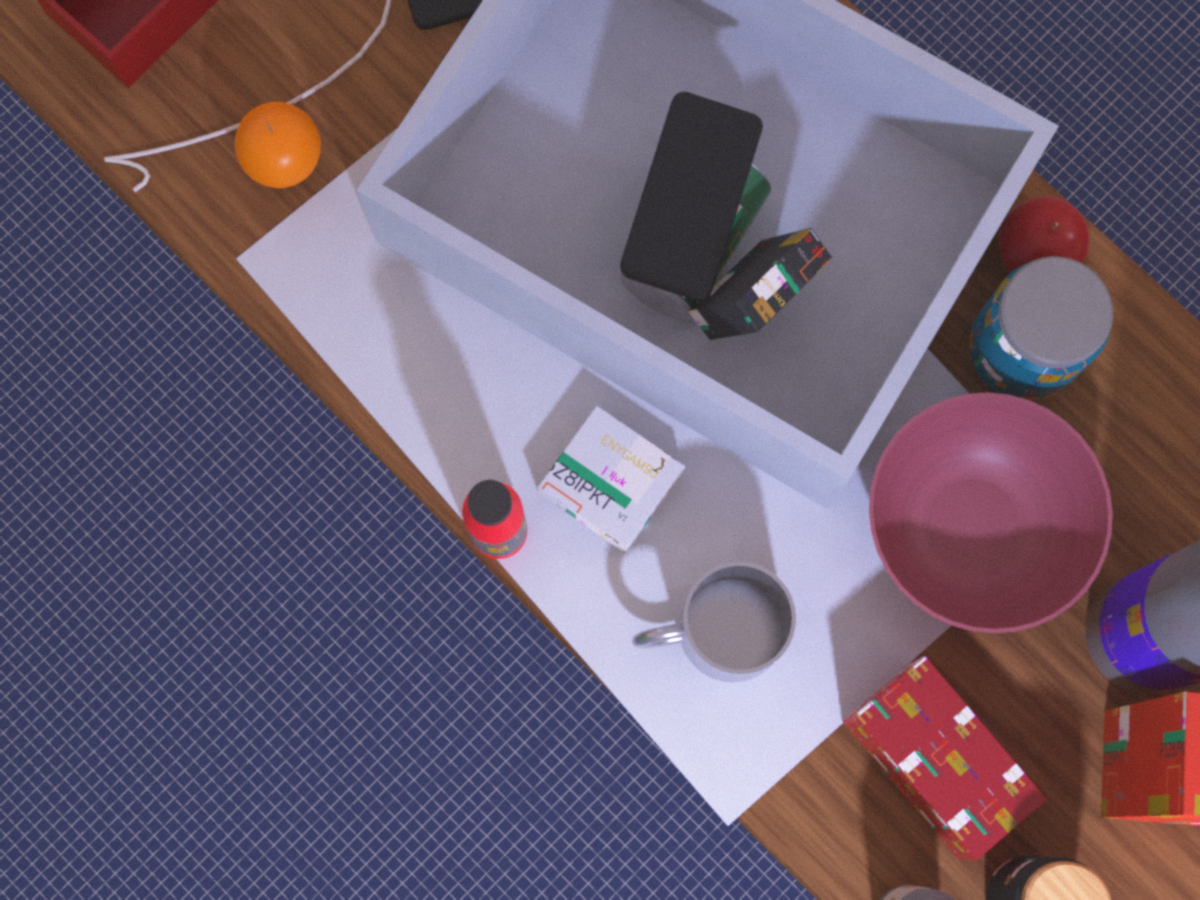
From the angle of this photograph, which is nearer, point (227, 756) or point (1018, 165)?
point (1018, 165)

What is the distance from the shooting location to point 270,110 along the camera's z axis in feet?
4.68

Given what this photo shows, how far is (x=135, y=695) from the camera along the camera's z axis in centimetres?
219.4

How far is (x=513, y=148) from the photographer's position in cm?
147.5

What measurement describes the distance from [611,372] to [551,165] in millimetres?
178

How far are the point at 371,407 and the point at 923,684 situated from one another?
456 millimetres

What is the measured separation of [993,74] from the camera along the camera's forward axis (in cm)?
234.5

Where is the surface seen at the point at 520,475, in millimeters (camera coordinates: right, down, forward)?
(-59, 19, 1428)

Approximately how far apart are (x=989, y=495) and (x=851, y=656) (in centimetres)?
15.9

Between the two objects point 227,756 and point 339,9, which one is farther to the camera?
point 227,756

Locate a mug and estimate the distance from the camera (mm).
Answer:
(731,623), 1402 mm

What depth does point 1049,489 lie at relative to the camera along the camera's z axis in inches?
55.48

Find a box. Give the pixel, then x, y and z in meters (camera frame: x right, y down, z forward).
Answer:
[760,284], at (0.114, -0.117, 1.349)

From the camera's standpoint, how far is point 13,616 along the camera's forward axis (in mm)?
2211

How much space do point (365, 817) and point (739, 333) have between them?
1.01 meters

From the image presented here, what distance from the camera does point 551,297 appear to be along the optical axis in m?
1.33

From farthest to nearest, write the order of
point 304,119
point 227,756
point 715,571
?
point 227,756
point 304,119
point 715,571

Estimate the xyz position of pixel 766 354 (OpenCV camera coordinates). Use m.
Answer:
(0.126, -0.072, 1.443)

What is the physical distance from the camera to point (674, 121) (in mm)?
1389
